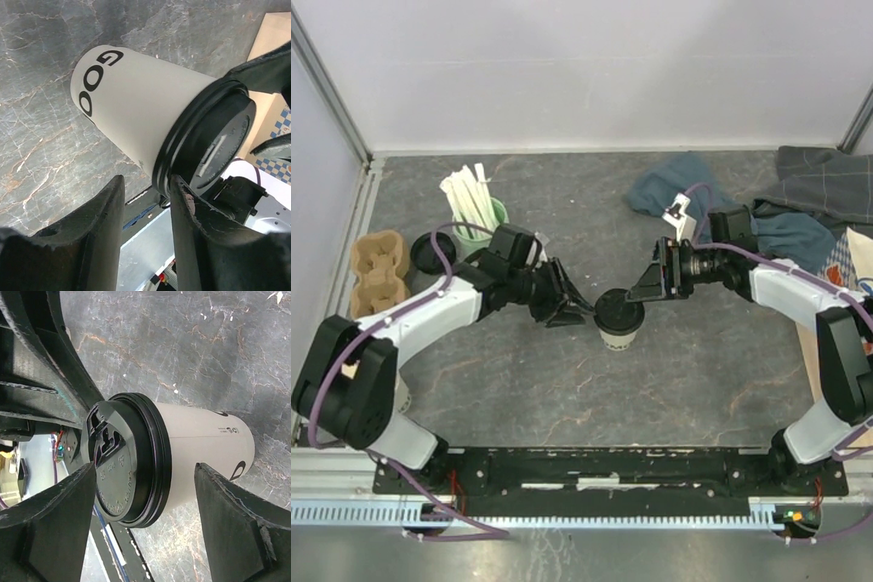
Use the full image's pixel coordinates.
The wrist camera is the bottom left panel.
Seen from the camera, the takeout coffee at pixel (196, 450) lies at a depth of 6.5 inches.
From the camera's viewpoint, the farther of point (110, 328) and point (188, 411) is point (110, 328).
Seen from the camera, point (257, 498) lies at a depth of 3.6 inches.
When point (240, 564) and point (151, 347) are compared by camera distance, the farther is point (151, 347).
In this image, the depth of point (112, 484) is roughly 6.7 inches.
Point (280, 334) lies at roughly 7.8 inches from the camera.
Measured point to point, point (240, 564) and the takeout coffee at pixel (196, 450) are 3.7 inches apart.
